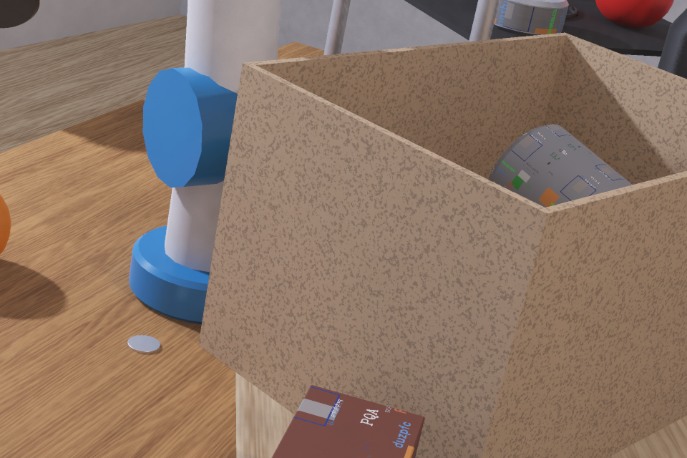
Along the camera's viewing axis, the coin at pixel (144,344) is 91.2 cm out.
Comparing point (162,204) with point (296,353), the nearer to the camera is point (296,353).
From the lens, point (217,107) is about 89.8 cm away.
